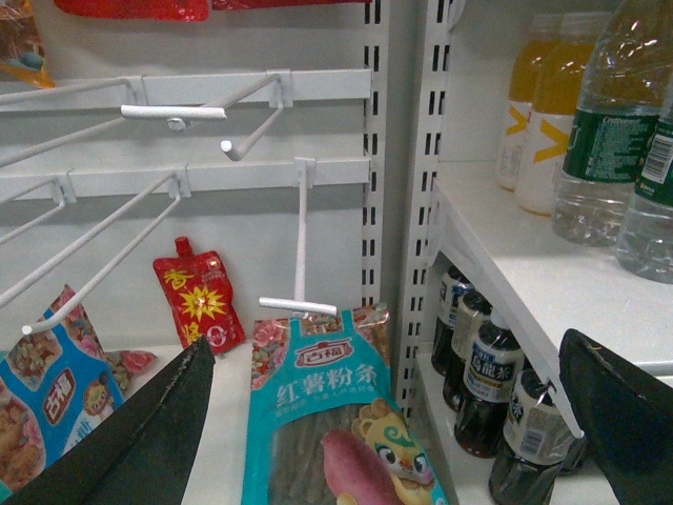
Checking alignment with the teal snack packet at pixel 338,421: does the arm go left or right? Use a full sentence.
In the photo, the teal snack packet at pixel 338,421 is found to the left of the gripper.
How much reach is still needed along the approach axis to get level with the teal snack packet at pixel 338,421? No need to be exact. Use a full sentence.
Only counting the approach direction, the teal snack packet at pixel 338,421 is forward of the fingertip plane by 9 in.
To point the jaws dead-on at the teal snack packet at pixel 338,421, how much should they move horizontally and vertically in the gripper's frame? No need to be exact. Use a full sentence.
In the gripper's frame, pointing the fingers straight at the teal snack packet at pixel 338,421 calls for a shift of 1 in to the left and 12 in down.
